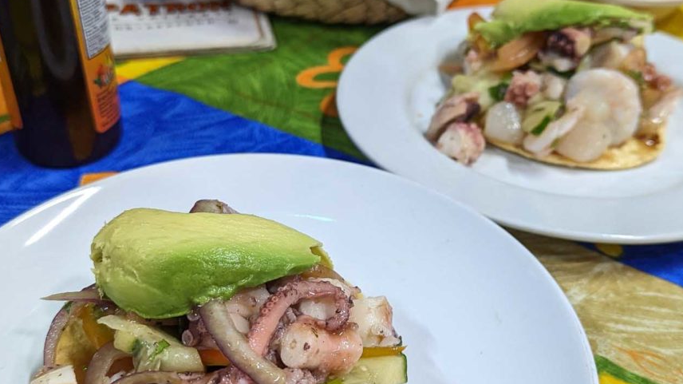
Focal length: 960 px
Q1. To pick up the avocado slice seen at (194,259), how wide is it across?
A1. 37 millimetres, roughly.

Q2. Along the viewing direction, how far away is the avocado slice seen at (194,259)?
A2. About 383 millimetres from the camera.

